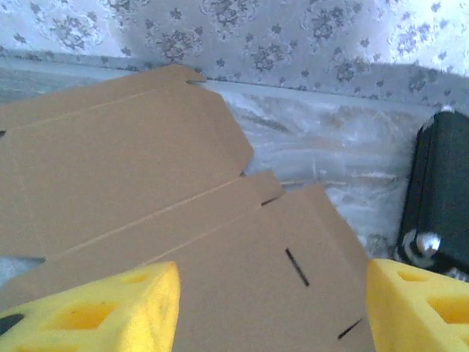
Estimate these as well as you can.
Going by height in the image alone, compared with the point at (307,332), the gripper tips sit higher.
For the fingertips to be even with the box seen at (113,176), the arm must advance 22.4 cm.
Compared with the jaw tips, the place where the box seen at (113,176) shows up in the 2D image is higher.
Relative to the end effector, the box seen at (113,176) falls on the left.
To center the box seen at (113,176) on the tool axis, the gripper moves 15.5 cm to the left and 9.8 cm down.
